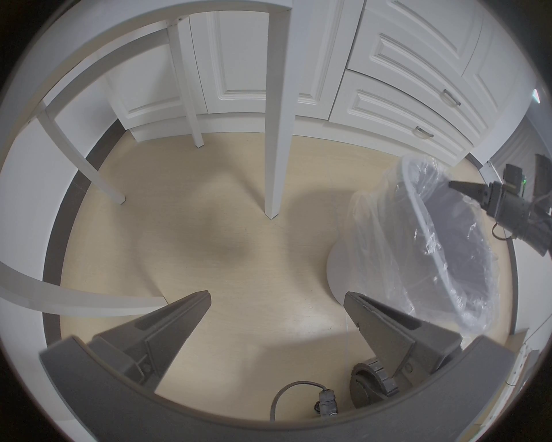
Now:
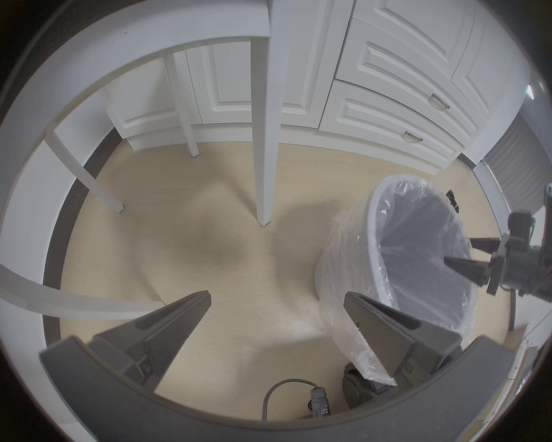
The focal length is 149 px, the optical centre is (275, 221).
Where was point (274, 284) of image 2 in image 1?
[281, 280]
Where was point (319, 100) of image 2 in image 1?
[330, 90]
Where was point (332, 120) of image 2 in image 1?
[343, 112]
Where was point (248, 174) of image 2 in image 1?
[255, 165]
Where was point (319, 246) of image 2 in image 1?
[329, 241]
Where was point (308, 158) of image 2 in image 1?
[317, 151]
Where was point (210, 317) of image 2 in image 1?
[214, 314]
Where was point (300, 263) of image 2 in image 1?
[309, 259]
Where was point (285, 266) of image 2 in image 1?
[294, 262]
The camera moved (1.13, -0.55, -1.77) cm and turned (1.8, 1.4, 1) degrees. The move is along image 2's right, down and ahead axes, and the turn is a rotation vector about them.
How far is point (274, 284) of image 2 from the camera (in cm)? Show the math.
Same point in image 1: (281, 280)
Lens distortion: small
With the camera's turn undone = (281, 280) rotated by (-1.8, -1.4, -1) degrees = (278, 285)
Shift in x = 278 − 274 = 4 px, too small to triangulate
Estimated depth ≈ 31.8 cm
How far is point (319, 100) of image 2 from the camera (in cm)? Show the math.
Same point in image 1: (330, 90)
Lens distortion: too large to triangulate
Estimated depth ≈ 36.2 cm
